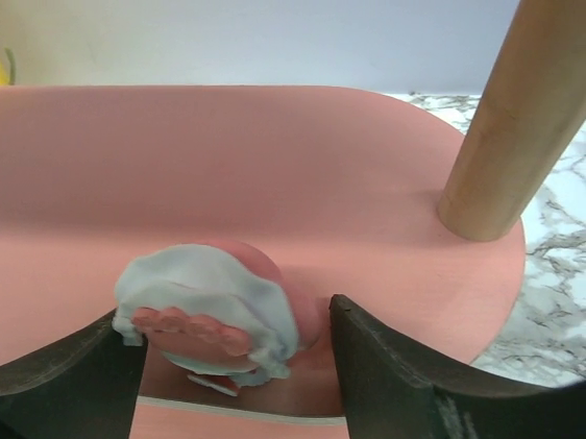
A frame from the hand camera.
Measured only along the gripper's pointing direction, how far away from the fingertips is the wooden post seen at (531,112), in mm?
~26 mm
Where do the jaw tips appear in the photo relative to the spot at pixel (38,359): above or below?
above
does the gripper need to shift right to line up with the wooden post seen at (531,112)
yep
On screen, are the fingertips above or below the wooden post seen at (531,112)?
below
